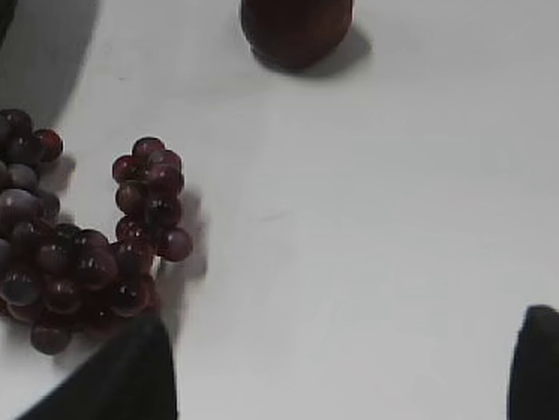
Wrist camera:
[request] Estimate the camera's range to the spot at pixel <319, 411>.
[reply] Approximately 31.5 cm.
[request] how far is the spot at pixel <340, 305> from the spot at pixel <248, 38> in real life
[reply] That's roughly 18.3 cm.
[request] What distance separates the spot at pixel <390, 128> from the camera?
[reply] About 40.8 cm.
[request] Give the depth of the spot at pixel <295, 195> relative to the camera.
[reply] The spot at pixel <295, 195> sits about 38.4 cm away.
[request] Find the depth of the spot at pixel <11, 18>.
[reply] Roughly 48.3 cm.
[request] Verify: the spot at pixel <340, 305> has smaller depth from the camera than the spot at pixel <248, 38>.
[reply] yes
